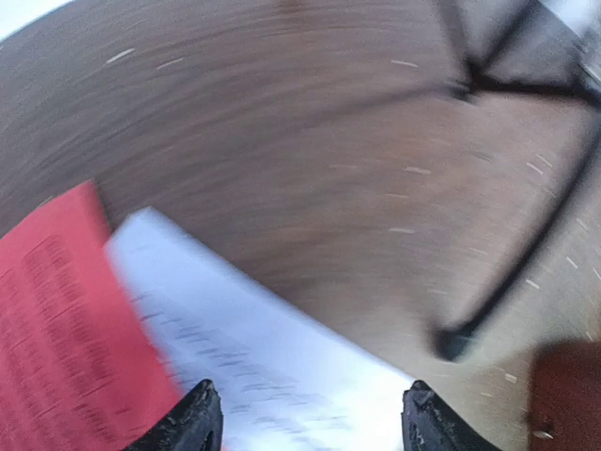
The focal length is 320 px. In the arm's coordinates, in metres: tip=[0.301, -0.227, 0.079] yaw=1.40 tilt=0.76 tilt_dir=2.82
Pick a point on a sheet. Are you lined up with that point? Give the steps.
Sheet: pixel (299, 389)
Spot straight below the gripper: (293, 374)
Gap right in the picture: about 0.004 m
Gap up in the picture: about -0.009 m
Picture right, in the arm's axes = (cos(yaw), sin(yaw)) = (cos(1.40), sin(1.40)) = (0.170, 0.985)
Picture up, in the arm's axes = (-sin(yaw), cos(yaw)) = (-0.985, 0.170)
Move = gap right * picture right + gap up * picture up = 0.004 * (0.170, 0.985) + (-0.009) * (-0.985, 0.170) = (0.010, 0.002) m
Goal = tip + move = (0.301, -0.227) + (0.010, 0.002) = (0.311, -0.225) m
Distance to move = sqrt(0.010^2 + 0.002^2) = 0.010 m
Lined up (within 0.02 m)? 0.010 < 0.02, so yes
